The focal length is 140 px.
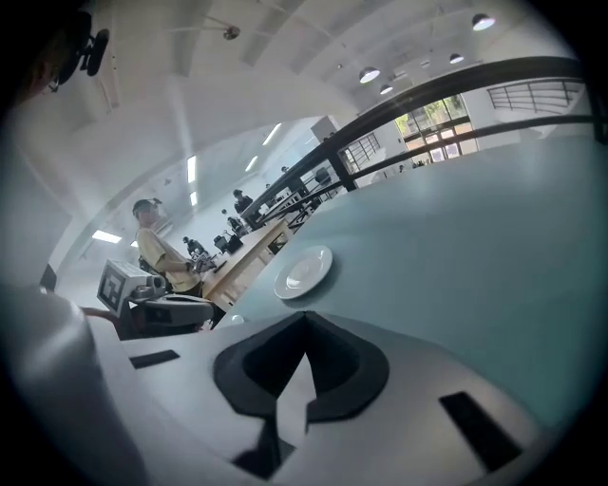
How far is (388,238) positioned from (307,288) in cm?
17.3

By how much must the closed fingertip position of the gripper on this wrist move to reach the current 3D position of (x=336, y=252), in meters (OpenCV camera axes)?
(0.072, -0.029, 0.202)

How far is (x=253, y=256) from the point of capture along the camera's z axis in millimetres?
956

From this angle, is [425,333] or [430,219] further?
[430,219]

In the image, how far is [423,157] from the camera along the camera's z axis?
4.967 metres

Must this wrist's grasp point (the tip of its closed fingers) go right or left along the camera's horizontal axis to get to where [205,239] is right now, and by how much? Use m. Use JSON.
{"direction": "left", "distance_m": 4.101}

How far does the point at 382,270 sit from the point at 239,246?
1.412 meters

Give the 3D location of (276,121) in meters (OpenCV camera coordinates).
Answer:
(-0.598, -2.431, 2.359)

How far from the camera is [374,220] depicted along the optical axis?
31.4 centimetres

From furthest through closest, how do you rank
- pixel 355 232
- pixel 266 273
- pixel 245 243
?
pixel 245 243
pixel 266 273
pixel 355 232

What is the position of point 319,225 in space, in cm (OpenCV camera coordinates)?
(4.6, -5.8, 50.1)

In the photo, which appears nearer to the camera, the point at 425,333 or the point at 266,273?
the point at 425,333

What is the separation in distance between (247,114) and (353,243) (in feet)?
9.755

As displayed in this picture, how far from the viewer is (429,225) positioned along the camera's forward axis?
7.80 inches

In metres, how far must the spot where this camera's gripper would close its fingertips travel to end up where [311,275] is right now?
0.183

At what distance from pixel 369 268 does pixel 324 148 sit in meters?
0.692

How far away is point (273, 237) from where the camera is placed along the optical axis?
106.7cm

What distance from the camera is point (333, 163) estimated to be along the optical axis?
0.709 metres

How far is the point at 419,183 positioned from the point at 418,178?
0.125 feet

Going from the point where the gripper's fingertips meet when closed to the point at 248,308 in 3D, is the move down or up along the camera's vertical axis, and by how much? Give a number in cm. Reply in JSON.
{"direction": "down", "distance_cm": 11.8}

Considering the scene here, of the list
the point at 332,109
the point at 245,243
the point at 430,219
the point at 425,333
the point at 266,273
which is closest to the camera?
the point at 425,333

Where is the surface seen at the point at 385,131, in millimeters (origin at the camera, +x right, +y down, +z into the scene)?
(3418, -4818, 4893)

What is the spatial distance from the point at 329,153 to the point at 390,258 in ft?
2.235

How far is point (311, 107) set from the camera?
300.4cm

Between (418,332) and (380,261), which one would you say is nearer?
(418,332)

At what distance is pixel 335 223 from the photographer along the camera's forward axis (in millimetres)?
432

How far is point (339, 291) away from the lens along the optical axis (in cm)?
21.7
